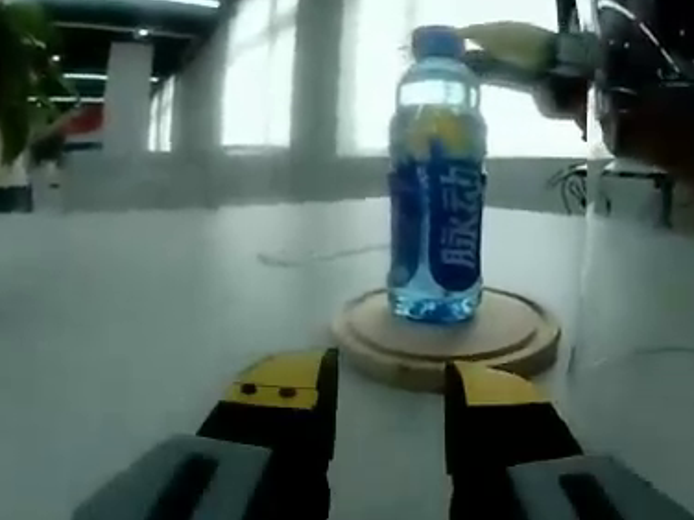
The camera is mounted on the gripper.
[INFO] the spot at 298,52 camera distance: 2629 millimeters
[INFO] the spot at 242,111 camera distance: 3450 millimeters
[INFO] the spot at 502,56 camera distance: 224 millimeters
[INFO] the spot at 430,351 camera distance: 232 millimeters
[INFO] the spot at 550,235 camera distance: 666 millimeters
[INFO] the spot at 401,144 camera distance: 250 millimeters
